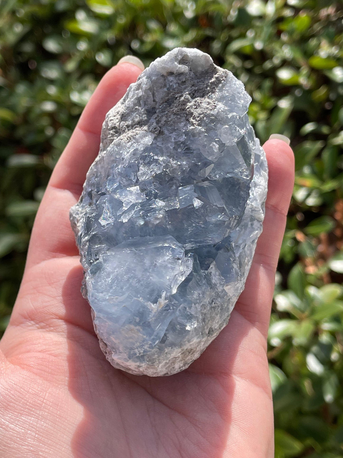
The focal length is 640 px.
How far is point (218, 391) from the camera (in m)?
0.19
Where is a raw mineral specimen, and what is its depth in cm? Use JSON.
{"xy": [171, 213], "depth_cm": 18.1}
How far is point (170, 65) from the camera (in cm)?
18.4
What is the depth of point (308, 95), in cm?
26.0
